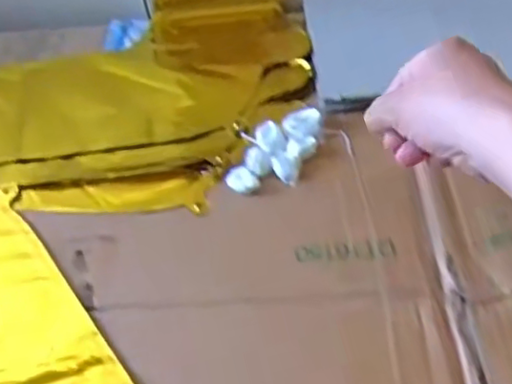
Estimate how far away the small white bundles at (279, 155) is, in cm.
46.7
